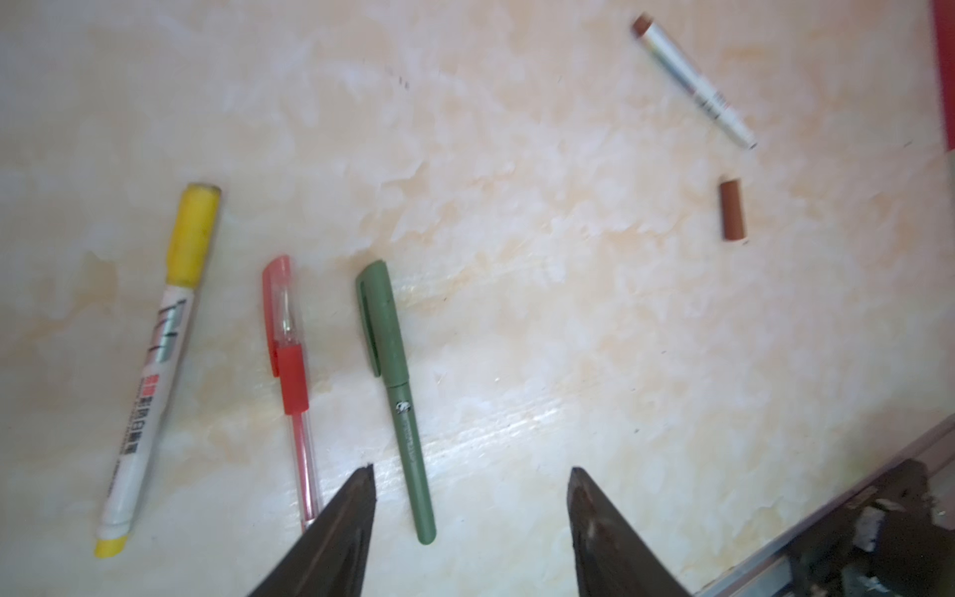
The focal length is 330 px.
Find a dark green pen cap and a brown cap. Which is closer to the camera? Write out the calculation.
Dark green pen cap: pixel (376, 299), depth ≈ 16.4 cm
Brown cap: pixel (731, 202), depth ≈ 24.8 cm
Compare the depths: 16.4 < 24.8
Closer: dark green pen cap
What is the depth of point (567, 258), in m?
0.21
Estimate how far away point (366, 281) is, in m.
0.16
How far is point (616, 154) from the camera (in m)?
0.22
